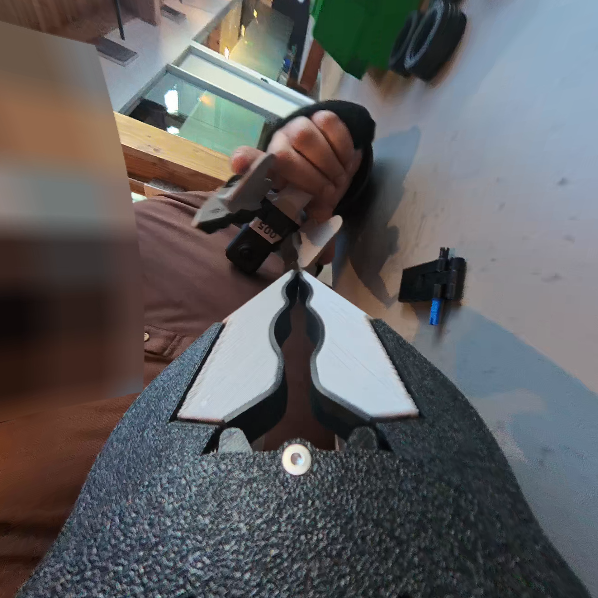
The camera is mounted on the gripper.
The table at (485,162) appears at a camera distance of 5.8 inches.
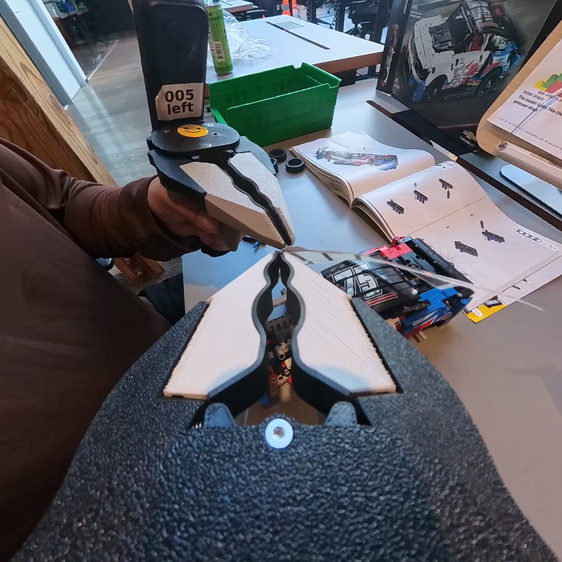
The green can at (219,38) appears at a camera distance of 27.4 inches.
